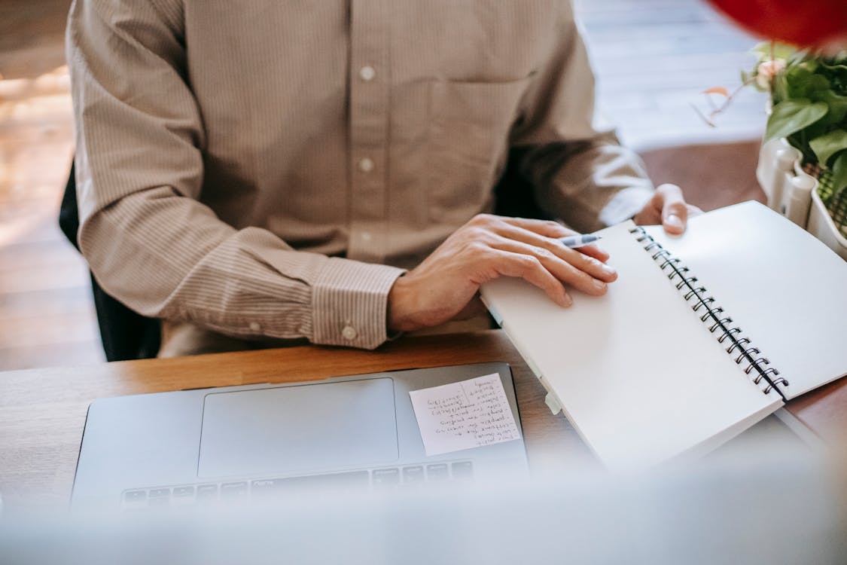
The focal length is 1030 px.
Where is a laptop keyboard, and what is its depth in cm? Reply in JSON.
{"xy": [294, 484], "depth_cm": 79.0}
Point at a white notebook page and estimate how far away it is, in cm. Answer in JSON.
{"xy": [632, 361], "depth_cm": 81.3}
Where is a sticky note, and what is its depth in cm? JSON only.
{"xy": [464, 415], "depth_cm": 83.4}
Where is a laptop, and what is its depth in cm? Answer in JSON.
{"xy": [275, 441], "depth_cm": 81.5}
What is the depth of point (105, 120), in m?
0.914
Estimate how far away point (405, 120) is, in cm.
101.5
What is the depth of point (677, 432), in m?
0.770
